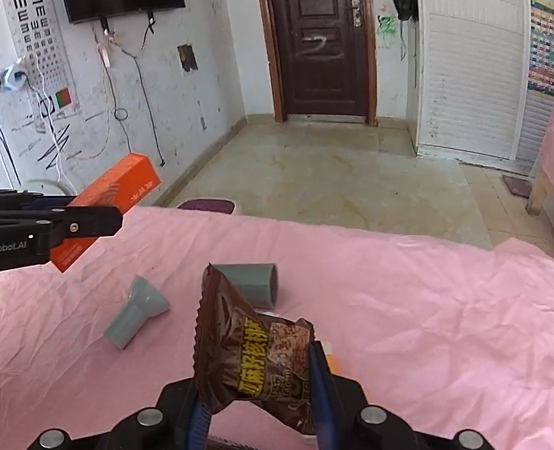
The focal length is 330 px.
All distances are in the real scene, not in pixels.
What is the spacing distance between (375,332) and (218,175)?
2047mm

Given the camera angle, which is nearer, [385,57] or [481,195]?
[481,195]

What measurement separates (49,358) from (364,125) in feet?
9.443

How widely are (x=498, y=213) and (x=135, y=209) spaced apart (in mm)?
1887

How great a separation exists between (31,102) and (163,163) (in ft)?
3.090

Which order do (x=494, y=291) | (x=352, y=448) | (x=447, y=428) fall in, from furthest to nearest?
(x=494, y=291) > (x=447, y=428) > (x=352, y=448)

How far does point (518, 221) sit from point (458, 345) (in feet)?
6.013

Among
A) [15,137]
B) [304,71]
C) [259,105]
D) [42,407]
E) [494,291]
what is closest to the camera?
[42,407]

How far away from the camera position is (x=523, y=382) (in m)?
0.135

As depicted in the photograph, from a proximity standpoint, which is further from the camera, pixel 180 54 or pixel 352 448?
pixel 180 54

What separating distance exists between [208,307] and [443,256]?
0.672ft

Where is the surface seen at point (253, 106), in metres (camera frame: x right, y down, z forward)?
(-0.200, -1.106, 2.915)

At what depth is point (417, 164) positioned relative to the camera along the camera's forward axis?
2075 millimetres

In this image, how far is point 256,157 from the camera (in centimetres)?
232.4

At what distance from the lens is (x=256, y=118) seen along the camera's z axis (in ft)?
9.762

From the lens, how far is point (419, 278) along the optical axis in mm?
222

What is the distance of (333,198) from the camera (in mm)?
1792

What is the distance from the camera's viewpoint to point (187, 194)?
1.979m

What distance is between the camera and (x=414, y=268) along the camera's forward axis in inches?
9.11

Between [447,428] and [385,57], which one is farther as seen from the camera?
[385,57]

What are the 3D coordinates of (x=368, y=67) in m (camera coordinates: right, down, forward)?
(0.765, -1.336, 2.458)

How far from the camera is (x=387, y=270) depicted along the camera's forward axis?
23.3cm

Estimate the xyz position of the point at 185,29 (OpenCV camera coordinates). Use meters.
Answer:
(-0.575, -1.327, 1.853)
